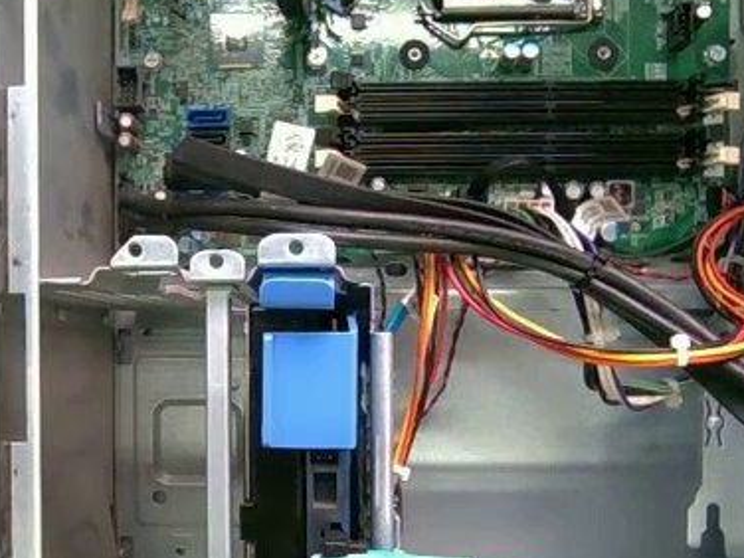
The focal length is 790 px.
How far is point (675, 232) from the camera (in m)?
0.311
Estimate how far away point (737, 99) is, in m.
0.291
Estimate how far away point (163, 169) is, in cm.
31.7
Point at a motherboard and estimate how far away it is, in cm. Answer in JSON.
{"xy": [412, 32], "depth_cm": 31.3}
